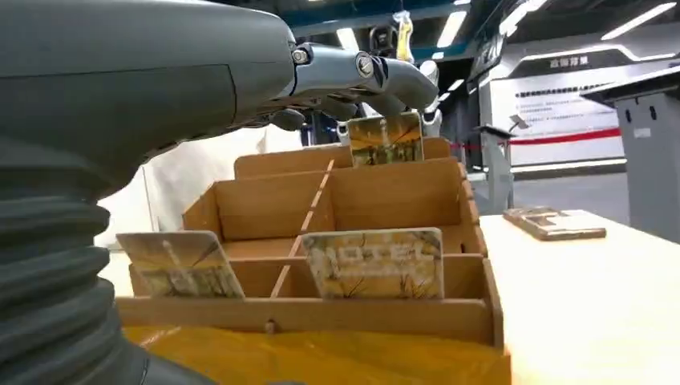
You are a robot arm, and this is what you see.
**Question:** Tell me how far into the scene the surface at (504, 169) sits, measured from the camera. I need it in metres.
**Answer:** 3.29 metres

